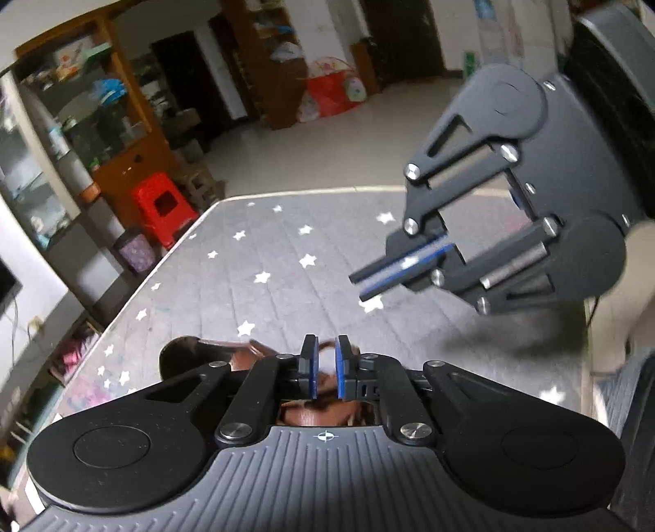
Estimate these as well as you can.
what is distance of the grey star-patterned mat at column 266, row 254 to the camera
around 438 millimeters

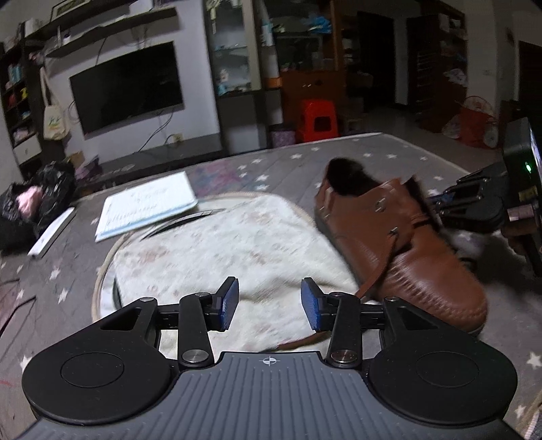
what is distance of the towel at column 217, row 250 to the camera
around 306 millimeters

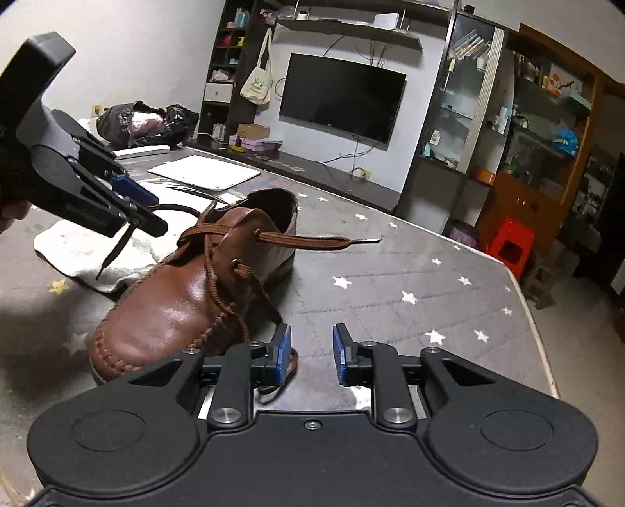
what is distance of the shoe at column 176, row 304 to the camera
around 174 millimeters

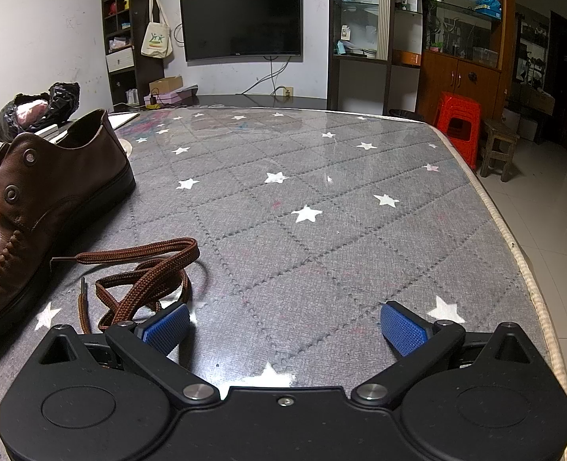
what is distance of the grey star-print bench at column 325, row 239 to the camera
around 197 millimeters

